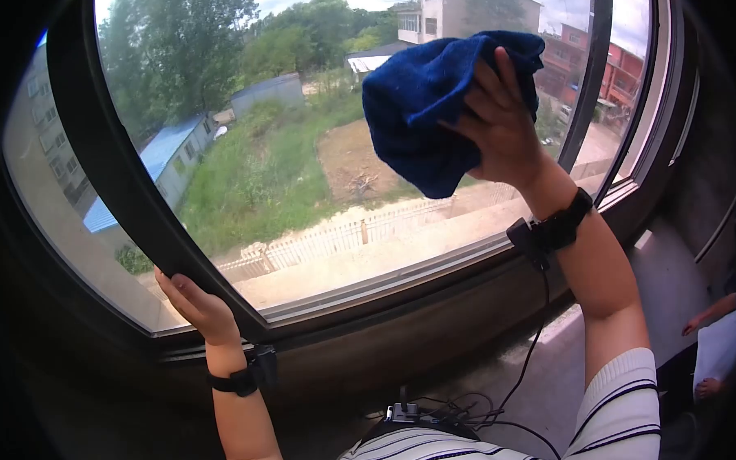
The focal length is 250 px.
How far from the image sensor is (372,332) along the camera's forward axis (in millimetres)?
493

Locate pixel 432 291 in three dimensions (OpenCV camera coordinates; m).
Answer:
(0.118, 0.112, 0.439)

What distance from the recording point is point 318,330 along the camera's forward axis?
0.41m

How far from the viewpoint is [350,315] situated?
0.41m

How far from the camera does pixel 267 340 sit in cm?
39.9

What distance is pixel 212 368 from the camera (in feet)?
0.82

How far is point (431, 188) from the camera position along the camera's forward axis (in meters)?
0.21

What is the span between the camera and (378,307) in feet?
1.38

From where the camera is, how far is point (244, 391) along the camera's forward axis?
0.25 m

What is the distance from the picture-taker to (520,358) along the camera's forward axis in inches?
49.62

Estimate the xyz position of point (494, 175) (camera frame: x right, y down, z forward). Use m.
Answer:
(0.126, -0.055, 0.225)

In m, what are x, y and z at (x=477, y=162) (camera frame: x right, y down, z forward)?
(0.100, -0.062, 0.209)
